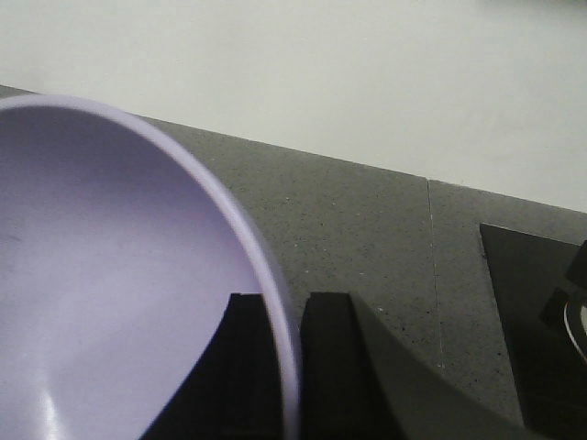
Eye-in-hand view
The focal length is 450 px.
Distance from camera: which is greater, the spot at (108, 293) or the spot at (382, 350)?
the spot at (108, 293)

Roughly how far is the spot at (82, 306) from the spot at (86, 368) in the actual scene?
2.1 cm

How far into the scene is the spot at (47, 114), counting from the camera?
11.8 cm

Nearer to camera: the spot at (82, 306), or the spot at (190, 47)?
the spot at (82, 306)

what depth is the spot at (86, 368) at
16.0 cm

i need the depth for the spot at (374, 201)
59.8 cm

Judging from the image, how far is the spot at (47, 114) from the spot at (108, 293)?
6.9 cm

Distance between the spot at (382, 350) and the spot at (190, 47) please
64.5 cm

